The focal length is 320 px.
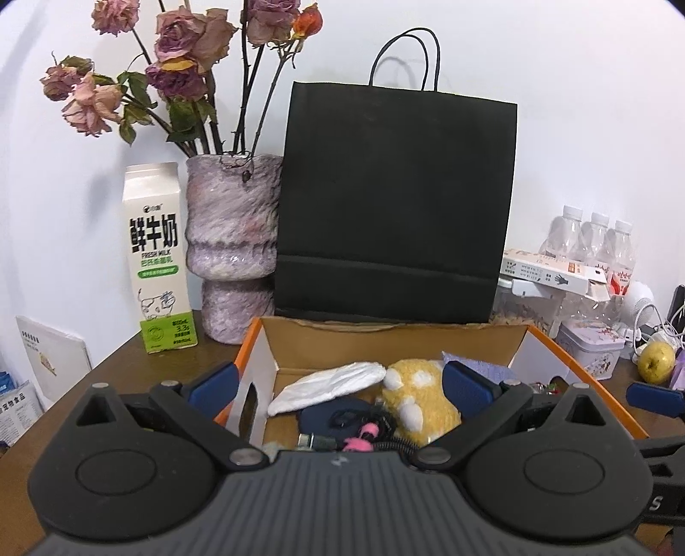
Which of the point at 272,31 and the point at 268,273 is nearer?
the point at 272,31

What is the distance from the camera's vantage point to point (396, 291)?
0.352 m

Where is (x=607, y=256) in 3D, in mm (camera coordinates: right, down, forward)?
(437, -47, 386)

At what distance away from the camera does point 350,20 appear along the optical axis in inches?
13.67

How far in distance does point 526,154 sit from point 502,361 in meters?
0.300

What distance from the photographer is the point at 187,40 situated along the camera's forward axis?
0.196 metres

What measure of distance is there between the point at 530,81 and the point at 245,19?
40.2 centimetres

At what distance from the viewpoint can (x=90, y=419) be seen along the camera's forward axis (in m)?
0.065

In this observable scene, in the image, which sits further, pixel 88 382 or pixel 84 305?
pixel 84 305

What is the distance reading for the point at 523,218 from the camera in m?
0.417

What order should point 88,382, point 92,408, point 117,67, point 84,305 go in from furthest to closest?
1. point 84,305
2. point 117,67
3. point 88,382
4. point 92,408

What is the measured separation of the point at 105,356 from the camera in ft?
1.970

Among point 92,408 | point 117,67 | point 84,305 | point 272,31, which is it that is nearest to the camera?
point 92,408

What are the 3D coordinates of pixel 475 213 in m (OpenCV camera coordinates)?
(0.144, -0.076, 0.314)

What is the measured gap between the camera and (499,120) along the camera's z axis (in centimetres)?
27.4

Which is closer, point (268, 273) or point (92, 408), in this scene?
point (92, 408)

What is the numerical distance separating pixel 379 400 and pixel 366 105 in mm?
299

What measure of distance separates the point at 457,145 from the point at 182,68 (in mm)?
281

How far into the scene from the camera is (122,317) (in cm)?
55.2

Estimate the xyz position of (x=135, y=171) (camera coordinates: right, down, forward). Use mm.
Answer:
(-246, -136, 307)

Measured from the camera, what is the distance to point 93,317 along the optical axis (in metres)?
0.566

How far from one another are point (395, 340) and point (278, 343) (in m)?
0.128

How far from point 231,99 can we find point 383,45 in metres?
0.237
